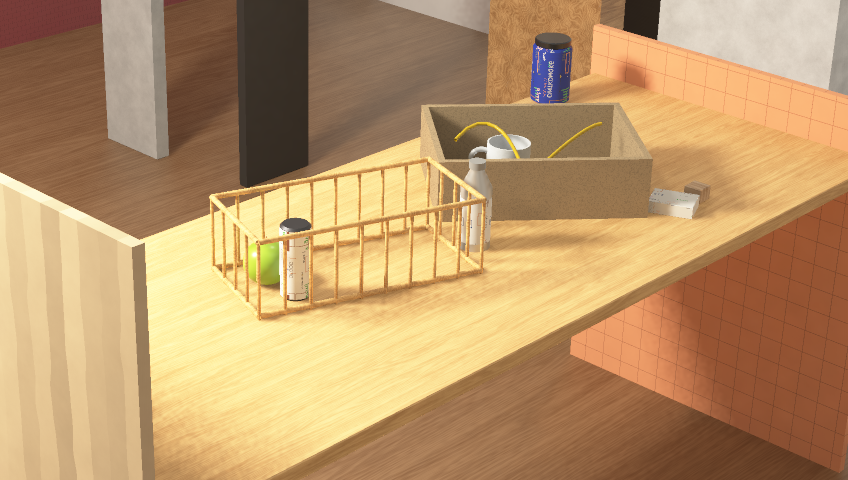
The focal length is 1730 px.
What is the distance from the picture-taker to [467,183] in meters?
3.070

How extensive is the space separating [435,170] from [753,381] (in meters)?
1.123

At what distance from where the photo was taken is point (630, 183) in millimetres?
3237

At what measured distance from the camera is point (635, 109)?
149.62 inches

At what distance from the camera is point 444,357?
9.035 ft

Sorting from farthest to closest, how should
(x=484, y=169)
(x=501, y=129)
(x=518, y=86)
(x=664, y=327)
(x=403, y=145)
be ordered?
(x=518, y=86) > (x=664, y=327) > (x=403, y=145) > (x=501, y=129) > (x=484, y=169)

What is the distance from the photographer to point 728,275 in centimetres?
391.8

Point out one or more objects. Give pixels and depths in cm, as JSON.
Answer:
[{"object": "block", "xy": [698, 190], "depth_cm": 332.8}, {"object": "can", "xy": [295, 259], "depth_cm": 287.9}]

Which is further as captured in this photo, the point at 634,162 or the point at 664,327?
the point at 664,327

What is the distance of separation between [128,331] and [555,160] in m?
1.250

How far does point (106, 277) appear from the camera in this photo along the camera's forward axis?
2138 millimetres

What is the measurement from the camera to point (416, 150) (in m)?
3.547

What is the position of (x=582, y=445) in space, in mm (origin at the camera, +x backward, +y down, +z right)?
(-3941, 467, 360)

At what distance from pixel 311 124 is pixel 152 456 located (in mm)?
3561

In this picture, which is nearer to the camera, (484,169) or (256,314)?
(256,314)

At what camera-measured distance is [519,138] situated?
3390 millimetres

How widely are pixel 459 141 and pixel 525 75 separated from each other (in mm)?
1737

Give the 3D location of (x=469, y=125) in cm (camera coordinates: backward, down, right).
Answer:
(-346.3, -22.9, 9.1)
